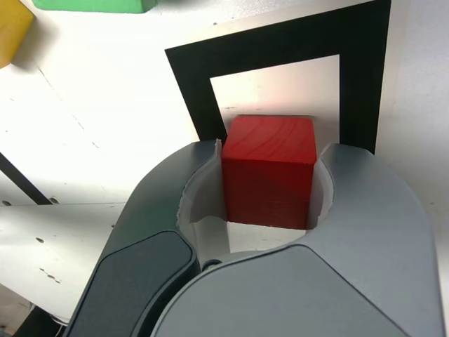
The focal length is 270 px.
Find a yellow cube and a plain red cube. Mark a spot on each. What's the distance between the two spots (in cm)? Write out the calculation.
Yellow cube: at (16, 17), depth ≈ 13.1 cm
Plain red cube: at (269, 154), depth ≈ 11.4 cm
Offset across the image ≈ 13.6 cm
Depth offset = 13.1 − 11.4 = 1.7 cm
Distance = √(offset across the image² + depth offset²) = √(13.6² + 1.7²) = 13.7 cm
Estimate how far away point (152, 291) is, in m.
0.062
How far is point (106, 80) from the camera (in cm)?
15.2
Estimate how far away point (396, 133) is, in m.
0.140
